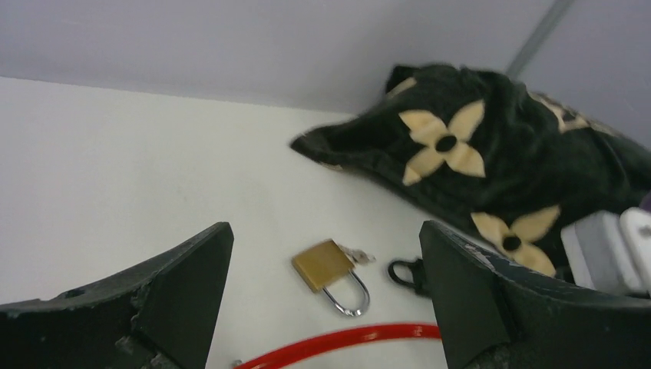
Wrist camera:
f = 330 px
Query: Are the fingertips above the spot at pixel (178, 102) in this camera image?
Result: no
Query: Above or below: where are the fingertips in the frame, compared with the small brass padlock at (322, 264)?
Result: above
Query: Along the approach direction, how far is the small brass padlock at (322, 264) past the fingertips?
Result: 9.9cm
